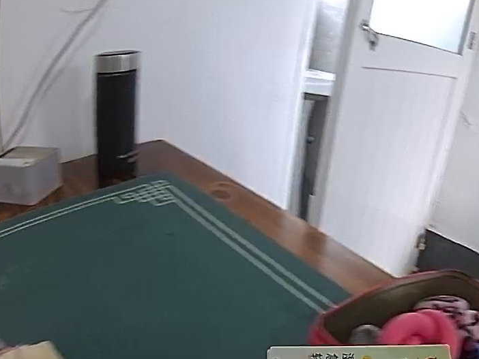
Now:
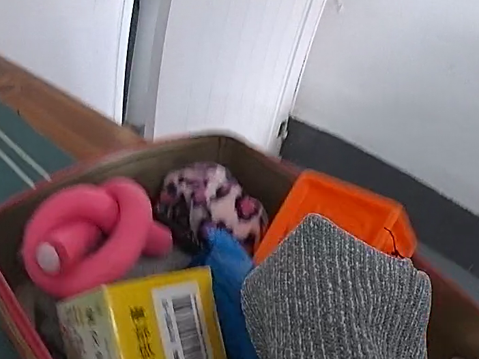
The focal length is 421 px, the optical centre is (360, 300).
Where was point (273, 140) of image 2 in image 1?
[411, 251]
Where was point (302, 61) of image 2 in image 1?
[437, 177]
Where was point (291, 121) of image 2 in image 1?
[428, 233]
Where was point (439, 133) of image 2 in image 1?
out of view
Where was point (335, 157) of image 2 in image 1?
[468, 269]
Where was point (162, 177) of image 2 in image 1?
[417, 297]
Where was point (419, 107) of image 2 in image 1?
out of view
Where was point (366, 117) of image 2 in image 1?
out of view
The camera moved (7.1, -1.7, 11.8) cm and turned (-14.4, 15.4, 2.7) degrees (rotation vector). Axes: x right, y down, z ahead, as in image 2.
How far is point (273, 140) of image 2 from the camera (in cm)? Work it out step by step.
Match in image 1: (411, 251)
Lens distortion: too large to triangulate
Depth: about 156.2 cm
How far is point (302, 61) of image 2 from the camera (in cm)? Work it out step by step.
Match in image 1: (437, 177)
Lens distortion: too large to triangulate
Depth: about 138.8 cm
